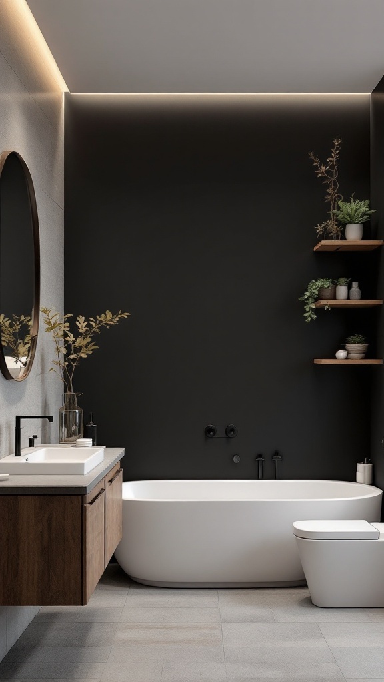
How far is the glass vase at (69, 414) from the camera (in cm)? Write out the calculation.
Edge pixels: (71, 392), (71, 443)
True size ≈ 30.1 cm
Apparent size = 443 − 392 = 51 px
Focal length ≈ 670 px
Distance = focal length × true size / apparent size = 670 × 30.1 / 51 = 395.4 cm
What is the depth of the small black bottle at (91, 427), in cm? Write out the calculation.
Edge pixels: (92, 413), (92, 444)
True size ≈ 20.0 cm
Apparent size = 444 − 413 = 31 px
Distance = focal length × true size / apparent size = 670 × 20.0 / 31 = 432.3 cm
